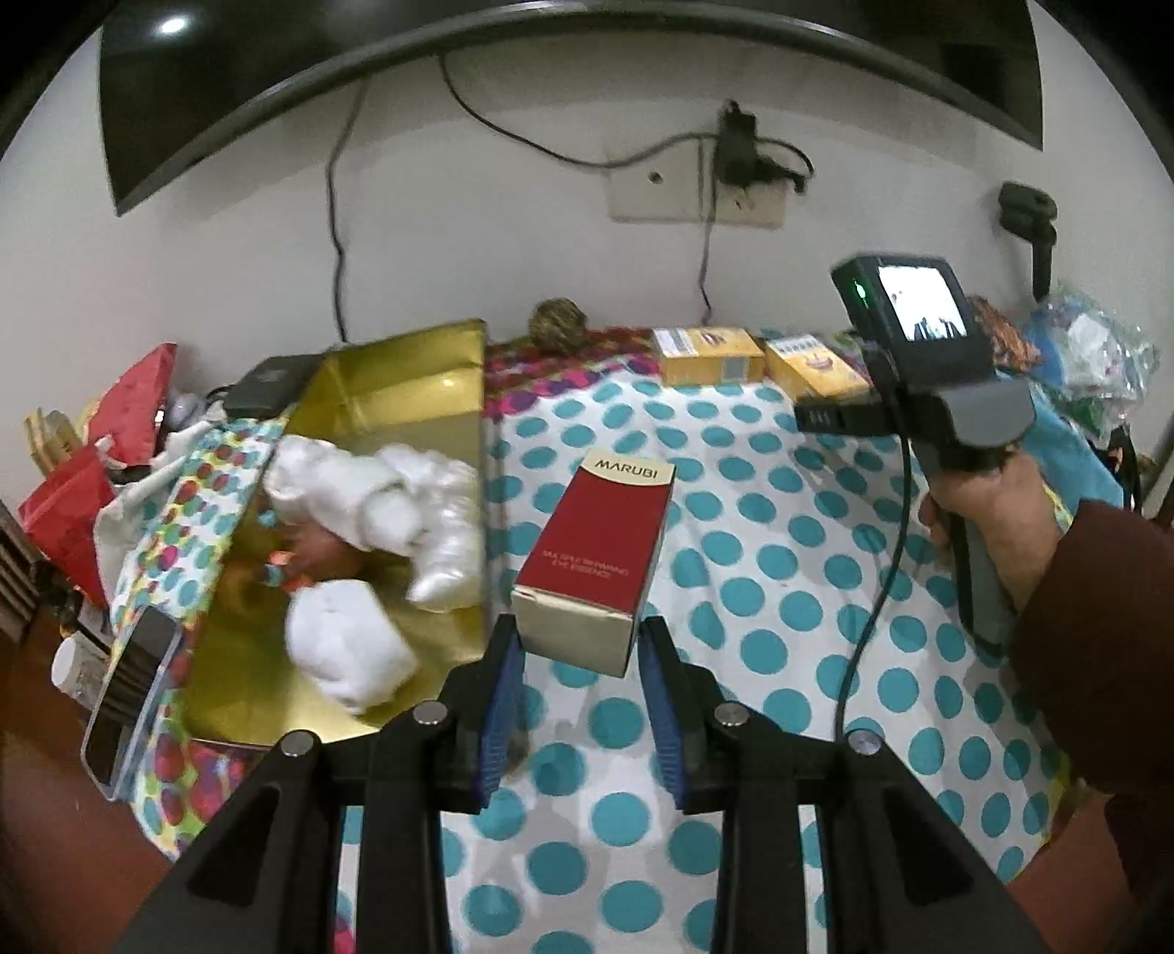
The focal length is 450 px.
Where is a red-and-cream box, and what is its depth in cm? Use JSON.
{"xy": [585, 581], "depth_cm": 9.8}
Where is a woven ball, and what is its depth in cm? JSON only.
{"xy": [556, 323], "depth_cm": 36.6}
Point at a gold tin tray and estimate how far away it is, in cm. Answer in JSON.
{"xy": [409, 389], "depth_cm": 37.5}
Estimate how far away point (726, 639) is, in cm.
20.3
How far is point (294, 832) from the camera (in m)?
0.041
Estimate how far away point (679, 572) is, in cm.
22.5
